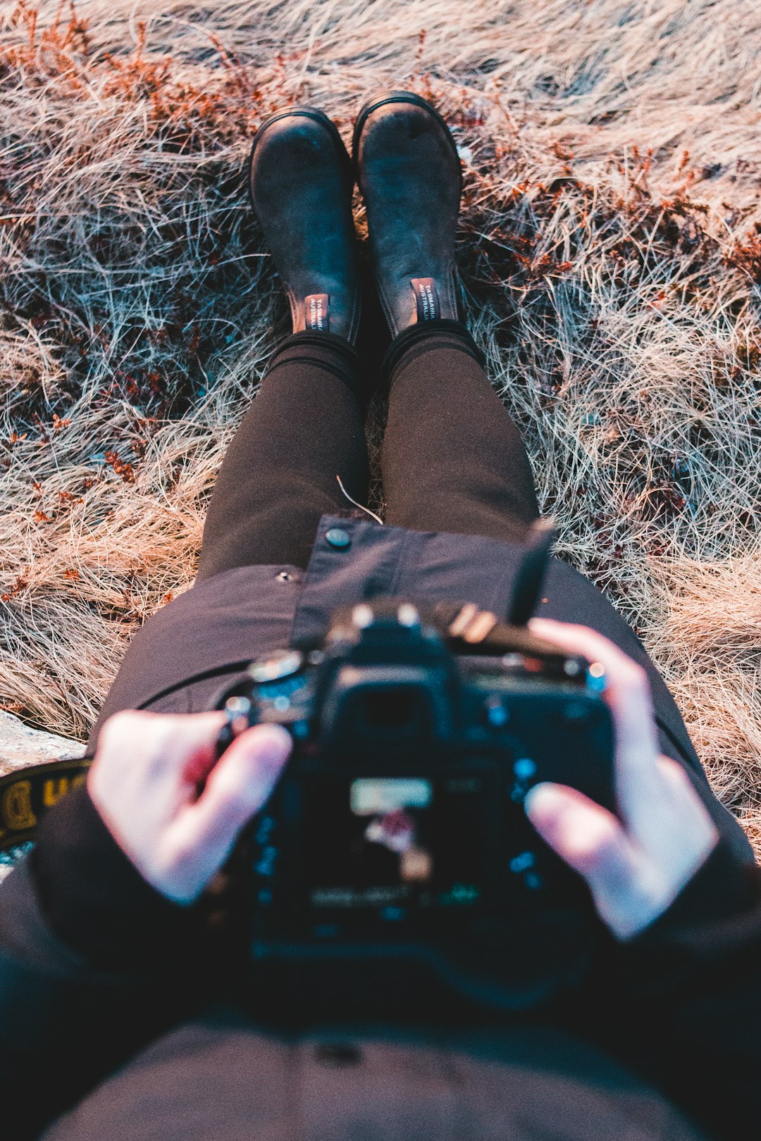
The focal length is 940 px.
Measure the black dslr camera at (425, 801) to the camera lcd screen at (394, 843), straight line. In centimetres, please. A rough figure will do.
2

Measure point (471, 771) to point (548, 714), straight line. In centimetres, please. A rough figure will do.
3

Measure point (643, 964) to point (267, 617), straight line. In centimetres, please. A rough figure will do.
23

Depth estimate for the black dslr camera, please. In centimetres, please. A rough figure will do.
34

